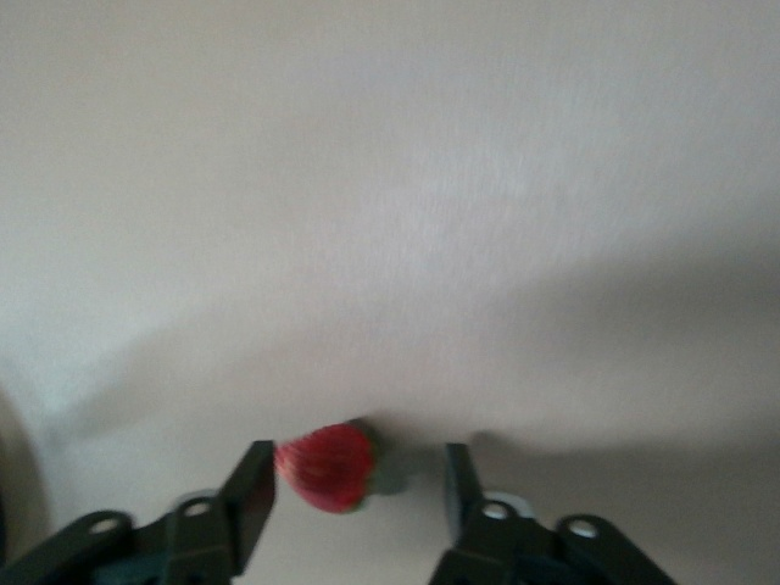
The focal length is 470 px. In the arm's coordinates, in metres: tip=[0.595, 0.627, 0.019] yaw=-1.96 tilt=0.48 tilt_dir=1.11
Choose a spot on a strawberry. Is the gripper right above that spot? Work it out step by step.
Strawberry: at (329, 466)
Where the gripper would land: (362, 466)
Offset right in the image ≈ -0.007 m
Offset up in the image ≈ 0.003 m
Image right, in the arm's axes = (cos(yaw), sin(yaw)) = (cos(-1.96), sin(-1.96)) = (-0.379, -0.925)
Image up, in the arm's axes = (-sin(yaw), cos(yaw)) = (0.925, -0.379)
Move = offset right * image right + offset up * image up = -0.007 * (-0.379, -0.925) + 0.003 * (0.925, -0.379) = (0.005, 0.005) m
New position = tip + move = (0.595, 0.627) + (0.005, 0.005) = (0.600, 0.632) m
Distance to move = sqrt(0.005^2 + 0.005^2) = 0.007 m
Lined up (within 0.02 m)? 0.007 < 0.02, so yes
